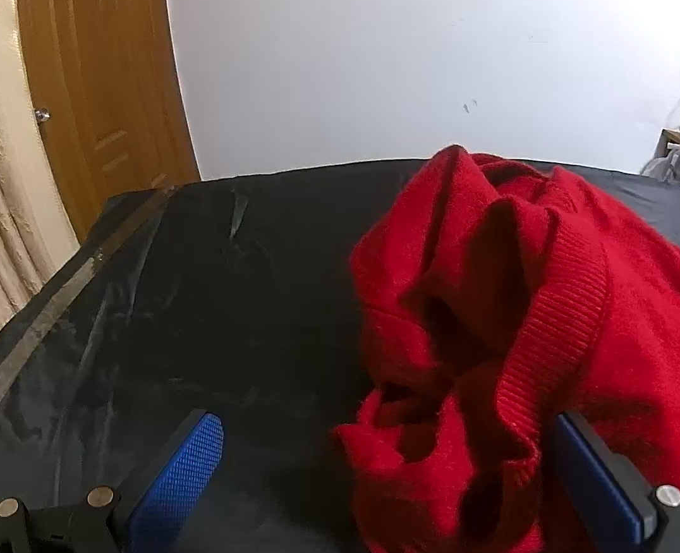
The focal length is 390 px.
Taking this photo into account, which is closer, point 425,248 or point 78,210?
point 425,248

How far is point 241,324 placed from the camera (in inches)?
11.23

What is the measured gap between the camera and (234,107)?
4.722ft

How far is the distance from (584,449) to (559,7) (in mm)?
1609

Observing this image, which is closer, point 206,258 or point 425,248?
point 425,248

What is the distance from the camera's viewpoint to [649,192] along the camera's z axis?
1.234 feet

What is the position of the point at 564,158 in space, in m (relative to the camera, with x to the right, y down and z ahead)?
(0.924, -0.515, 1.400)

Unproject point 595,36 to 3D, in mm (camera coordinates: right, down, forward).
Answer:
(942, -963, 1070)

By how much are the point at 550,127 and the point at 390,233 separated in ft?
4.994

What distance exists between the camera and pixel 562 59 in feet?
3.822

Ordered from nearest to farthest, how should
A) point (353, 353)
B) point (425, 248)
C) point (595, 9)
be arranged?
point (425, 248)
point (353, 353)
point (595, 9)

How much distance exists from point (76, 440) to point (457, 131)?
1522 mm

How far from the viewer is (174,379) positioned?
249mm

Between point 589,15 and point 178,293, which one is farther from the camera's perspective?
point 589,15

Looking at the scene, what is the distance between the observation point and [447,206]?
0.597 ft

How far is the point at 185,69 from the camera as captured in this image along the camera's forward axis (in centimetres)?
134.7

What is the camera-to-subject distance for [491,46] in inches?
47.09

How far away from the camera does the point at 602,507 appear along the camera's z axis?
0.061 m

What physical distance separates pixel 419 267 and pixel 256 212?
281mm

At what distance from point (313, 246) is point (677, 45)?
1829 mm

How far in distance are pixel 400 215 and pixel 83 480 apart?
0.835 feet

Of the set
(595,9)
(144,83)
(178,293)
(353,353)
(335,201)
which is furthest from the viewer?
(144,83)

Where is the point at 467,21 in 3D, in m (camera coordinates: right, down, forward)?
(0.429, -0.942, 1.153)
